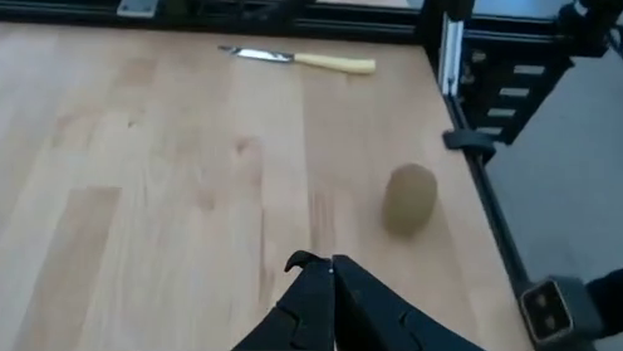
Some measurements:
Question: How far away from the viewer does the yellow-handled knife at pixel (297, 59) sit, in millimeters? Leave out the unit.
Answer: 568

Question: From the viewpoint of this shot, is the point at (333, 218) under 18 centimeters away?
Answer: no

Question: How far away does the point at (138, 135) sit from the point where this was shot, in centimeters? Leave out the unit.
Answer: 45.0

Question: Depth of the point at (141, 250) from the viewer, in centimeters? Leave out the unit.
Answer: 35.9

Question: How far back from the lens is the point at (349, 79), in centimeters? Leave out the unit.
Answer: 55.7

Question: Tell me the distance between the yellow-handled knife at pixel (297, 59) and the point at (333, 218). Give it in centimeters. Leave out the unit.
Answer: 26.1

